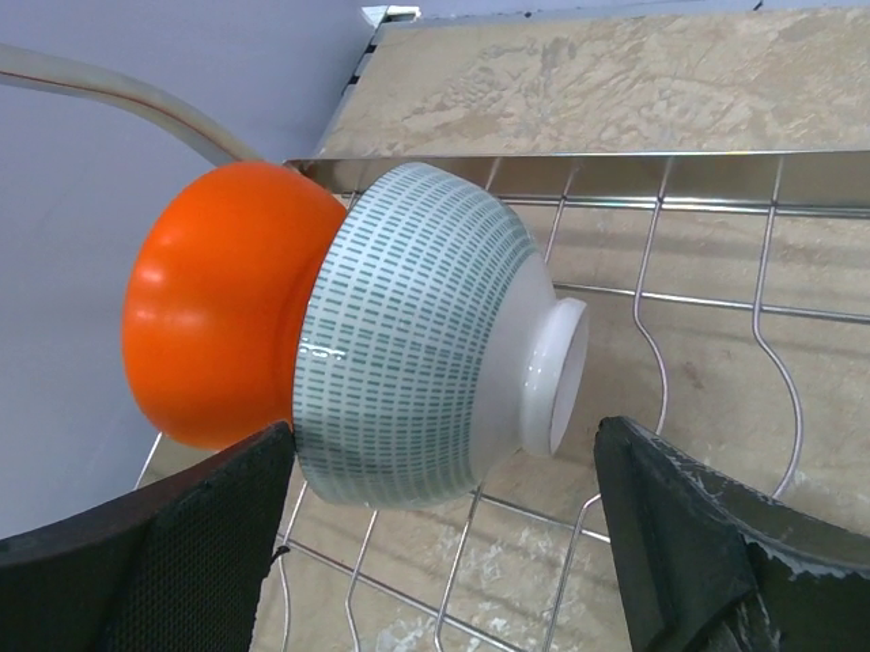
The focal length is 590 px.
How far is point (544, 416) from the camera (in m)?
0.160
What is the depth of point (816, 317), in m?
0.220
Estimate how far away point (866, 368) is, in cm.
20.7
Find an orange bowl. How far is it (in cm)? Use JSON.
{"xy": [241, 237], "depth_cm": 17.9}
